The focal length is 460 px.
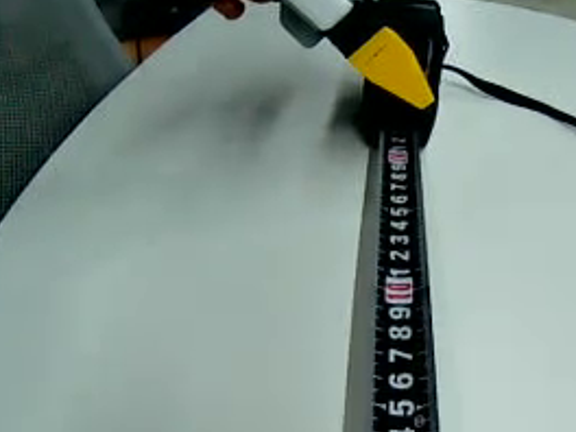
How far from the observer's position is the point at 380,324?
0.539 feet

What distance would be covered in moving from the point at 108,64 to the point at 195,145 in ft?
0.72

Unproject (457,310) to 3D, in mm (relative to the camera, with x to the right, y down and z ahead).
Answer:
(72, 40, 185)

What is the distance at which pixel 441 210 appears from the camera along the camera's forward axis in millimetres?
236

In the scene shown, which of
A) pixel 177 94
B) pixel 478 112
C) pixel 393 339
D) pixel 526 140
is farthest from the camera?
pixel 177 94

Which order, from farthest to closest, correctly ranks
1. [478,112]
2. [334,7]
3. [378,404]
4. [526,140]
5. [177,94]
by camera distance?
[177,94] → [478,112] → [526,140] → [334,7] → [378,404]

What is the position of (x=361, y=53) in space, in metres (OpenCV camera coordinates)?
(0.035, -0.092, 0.247)

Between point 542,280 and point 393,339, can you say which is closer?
point 393,339

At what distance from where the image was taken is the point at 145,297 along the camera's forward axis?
0.21 meters

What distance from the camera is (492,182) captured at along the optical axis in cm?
25.3

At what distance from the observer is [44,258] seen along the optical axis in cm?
24.5

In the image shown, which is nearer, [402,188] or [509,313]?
[509,313]

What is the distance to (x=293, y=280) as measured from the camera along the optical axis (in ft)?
0.68

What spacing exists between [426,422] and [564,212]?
169mm

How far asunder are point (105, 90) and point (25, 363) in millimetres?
326

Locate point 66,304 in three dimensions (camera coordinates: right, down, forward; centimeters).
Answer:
(-11.6, 3.7, 21.5)

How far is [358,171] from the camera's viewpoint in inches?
10.54

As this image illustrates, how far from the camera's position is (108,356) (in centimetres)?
18.8

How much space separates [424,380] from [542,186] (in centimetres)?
17.1

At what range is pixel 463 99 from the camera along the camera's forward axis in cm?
33.7

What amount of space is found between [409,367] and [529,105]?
0.889 feet

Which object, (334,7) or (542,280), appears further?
(334,7)

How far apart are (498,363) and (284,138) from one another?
0.653 feet
